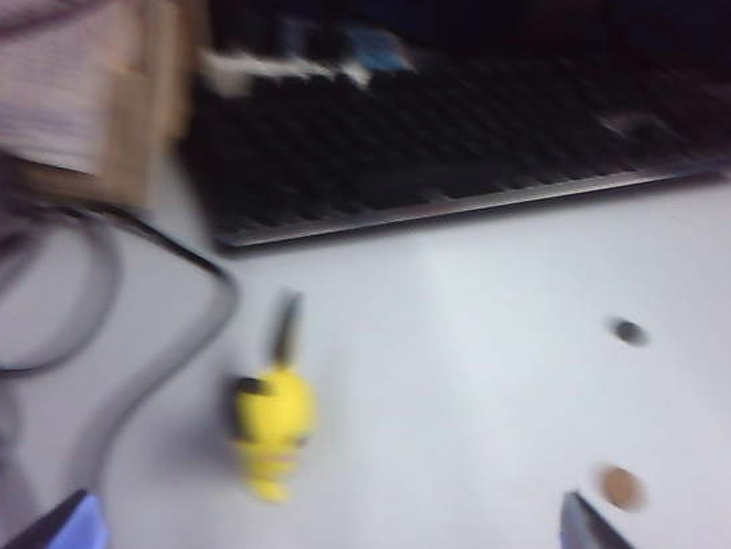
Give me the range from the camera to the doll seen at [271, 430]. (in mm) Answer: ~215 millimeters
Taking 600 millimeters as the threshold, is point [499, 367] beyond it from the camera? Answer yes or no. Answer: no
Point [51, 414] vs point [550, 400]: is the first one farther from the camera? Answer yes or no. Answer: no
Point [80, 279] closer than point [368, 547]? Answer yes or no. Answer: no
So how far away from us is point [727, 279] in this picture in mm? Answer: ~390 millimeters
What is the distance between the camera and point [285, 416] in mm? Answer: ~217 millimeters
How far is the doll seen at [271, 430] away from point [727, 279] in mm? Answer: ~326 millimeters
